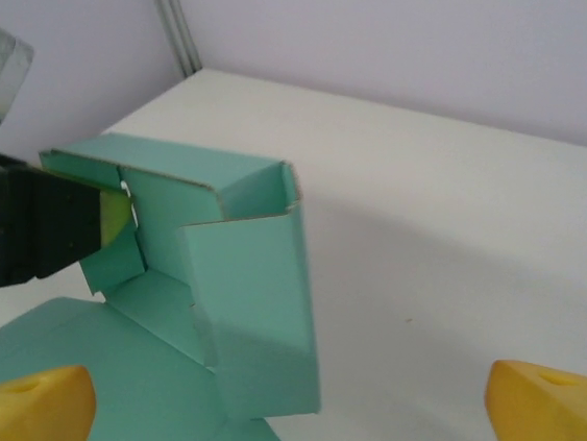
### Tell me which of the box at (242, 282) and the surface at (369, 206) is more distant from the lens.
the surface at (369, 206)

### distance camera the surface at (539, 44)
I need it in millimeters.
about 413 mm

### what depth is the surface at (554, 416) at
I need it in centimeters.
about 7.2 cm

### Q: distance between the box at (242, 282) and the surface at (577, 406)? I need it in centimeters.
about 9.7 cm

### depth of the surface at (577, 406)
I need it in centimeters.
about 6.9 cm

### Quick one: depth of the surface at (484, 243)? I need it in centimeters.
about 38.6 cm

